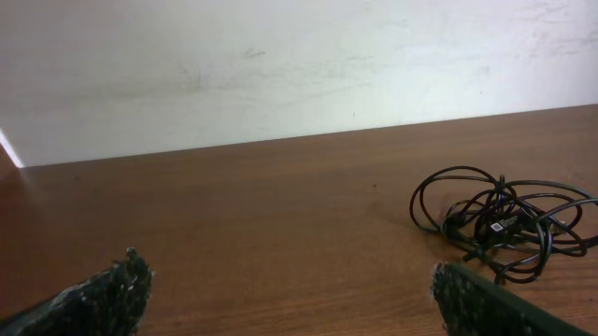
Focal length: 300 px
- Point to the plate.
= Plate not found
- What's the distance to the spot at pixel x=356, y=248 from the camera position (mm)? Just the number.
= 342
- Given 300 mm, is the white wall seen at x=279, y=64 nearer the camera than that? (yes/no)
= No
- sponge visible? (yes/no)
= No
